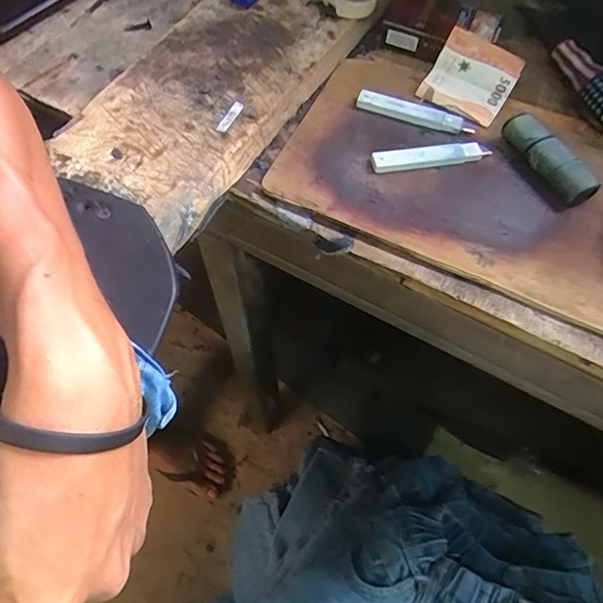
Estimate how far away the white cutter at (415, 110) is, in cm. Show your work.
Edge pixels: (356, 98), (476, 129)
True span across the line of sight ~ 9.7 cm
Span in the image = sqrt((476 - 356)**2 + (129 - 98)**2) = 124 px
Focal length ~ 480 px
Depth = focal length * true span / span in the image = 480 * 9.7 / 124 = 37.5 cm
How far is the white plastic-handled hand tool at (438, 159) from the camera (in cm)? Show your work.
Edge pixels: (371, 165), (491, 151)
True span across the line of sight ~ 9.0 cm
Span in the image = sqrt((491 - 371)**2 + (165 - 151)**2) = 121 px
Depth = focal length * true span / span in the image = 480 * 9.0 / 121 = 35.7 cm
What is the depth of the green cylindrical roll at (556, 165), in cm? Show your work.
Edge pixels: (514, 115), (587, 199)
True span across the line of sight ~ 8.1 cm
Span in the image = sqrt((587 - 514)**2 + (199 - 115)**2) = 111 px
Depth = focal length * true span / span in the image = 480 * 8.1 / 111 = 35.0 cm
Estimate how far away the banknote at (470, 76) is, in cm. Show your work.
Edge pixels: (436, 60), (508, 98)
True span across the line of sight ~ 6.6 cm
Span in the image = sqrt((508 - 436)**2 + (98 - 60)**2) = 81 px
Depth = focal length * true span / span in the image = 480 * 6.6 / 81 = 39.1 cm
